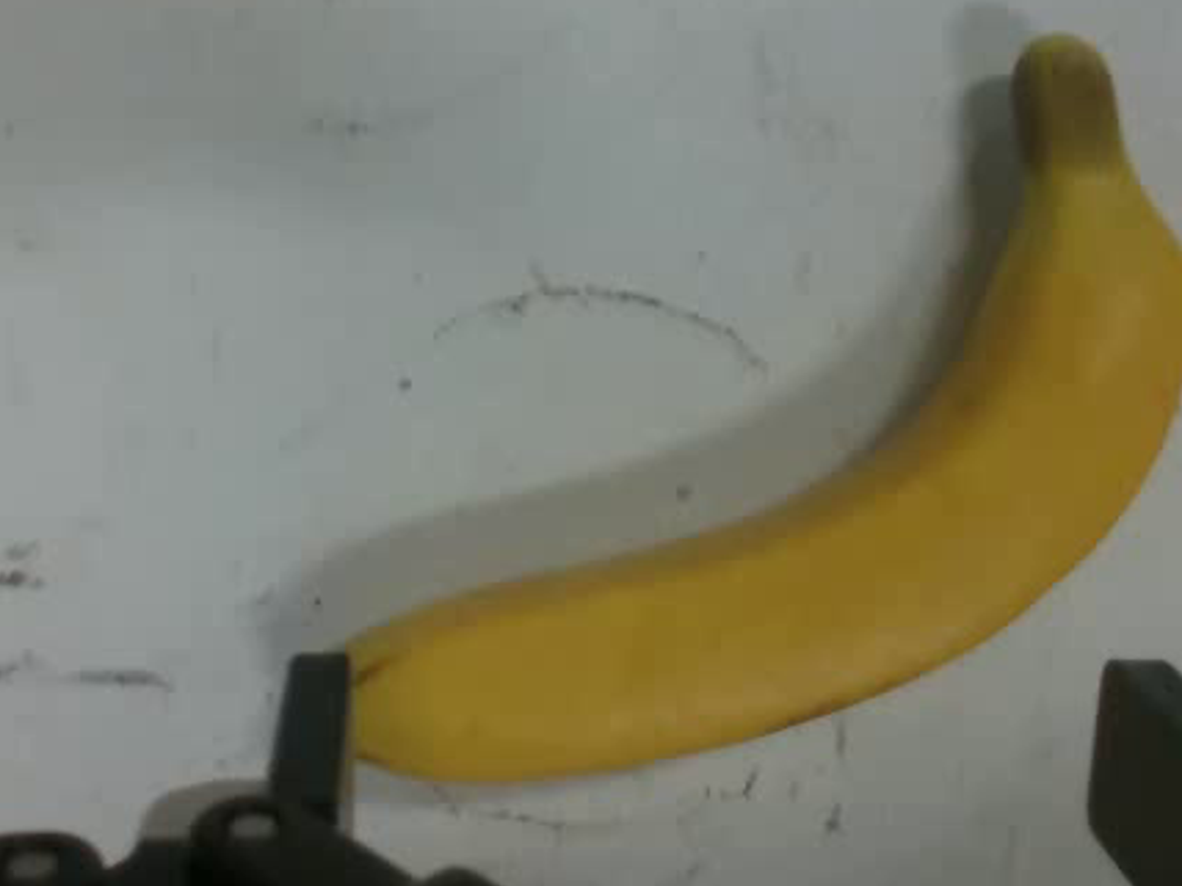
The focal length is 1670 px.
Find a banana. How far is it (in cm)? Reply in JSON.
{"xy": [851, 558], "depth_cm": 31.0}
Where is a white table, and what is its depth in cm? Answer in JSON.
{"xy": [103, 158], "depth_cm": 32.5}
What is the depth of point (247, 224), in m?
0.33
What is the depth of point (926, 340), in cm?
34.3
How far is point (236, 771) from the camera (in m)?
0.34
